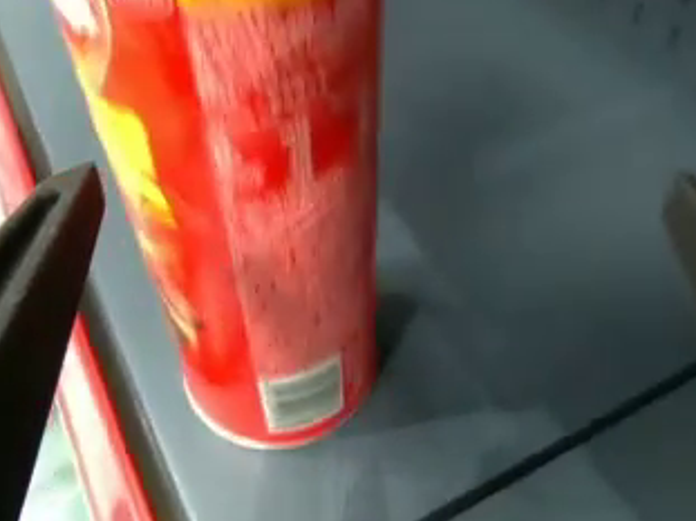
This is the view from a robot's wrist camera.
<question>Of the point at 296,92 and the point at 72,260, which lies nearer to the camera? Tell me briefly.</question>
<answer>The point at 72,260 is closer to the camera.</answer>
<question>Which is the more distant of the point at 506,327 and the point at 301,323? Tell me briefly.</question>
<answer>The point at 506,327, by depth.</answer>
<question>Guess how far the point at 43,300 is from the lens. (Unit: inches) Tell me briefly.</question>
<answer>3.8 inches from the camera.</answer>
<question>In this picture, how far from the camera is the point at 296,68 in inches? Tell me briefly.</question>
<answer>Looks like 5.3 inches.</answer>
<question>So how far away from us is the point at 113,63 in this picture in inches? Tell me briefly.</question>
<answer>Looks like 5.2 inches.</answer>
